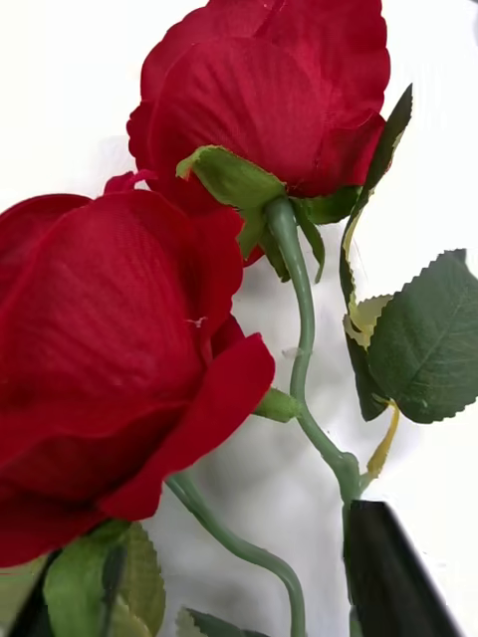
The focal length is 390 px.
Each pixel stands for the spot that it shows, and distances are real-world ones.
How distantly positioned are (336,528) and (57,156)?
173mm

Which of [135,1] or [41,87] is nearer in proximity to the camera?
[41,87]

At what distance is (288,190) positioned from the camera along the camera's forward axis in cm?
11.7

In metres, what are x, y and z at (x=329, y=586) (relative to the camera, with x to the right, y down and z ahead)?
(0.033, 0.096, 0.138)

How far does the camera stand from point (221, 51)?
94 mm

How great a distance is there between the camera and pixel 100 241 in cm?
10.1

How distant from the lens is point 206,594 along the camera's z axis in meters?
0.123

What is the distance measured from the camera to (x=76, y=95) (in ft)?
0.504

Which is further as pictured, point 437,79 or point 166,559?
point 437,79

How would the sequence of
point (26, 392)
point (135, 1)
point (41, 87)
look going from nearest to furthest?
point (26, 392)
point (41, 87)
point (135, 1)

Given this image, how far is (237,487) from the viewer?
5.33 inches

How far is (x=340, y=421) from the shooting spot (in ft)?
0.516

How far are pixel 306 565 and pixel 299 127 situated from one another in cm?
14.3

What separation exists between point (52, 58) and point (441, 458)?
0.768 feet

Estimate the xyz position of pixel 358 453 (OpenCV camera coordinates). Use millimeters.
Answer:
(49, 54, 157)

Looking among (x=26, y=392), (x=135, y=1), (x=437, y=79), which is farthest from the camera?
(x=437, y=79)

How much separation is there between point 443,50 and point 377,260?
18.9cm

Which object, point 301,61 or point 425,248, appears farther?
point 425,248

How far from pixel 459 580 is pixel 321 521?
7.0 centimetres

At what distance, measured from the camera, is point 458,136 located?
0.800 ft

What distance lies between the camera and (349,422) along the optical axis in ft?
0.521

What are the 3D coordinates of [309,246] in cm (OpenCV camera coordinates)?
(3.2, -3.2, 17.3)

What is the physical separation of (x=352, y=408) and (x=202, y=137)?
118mm
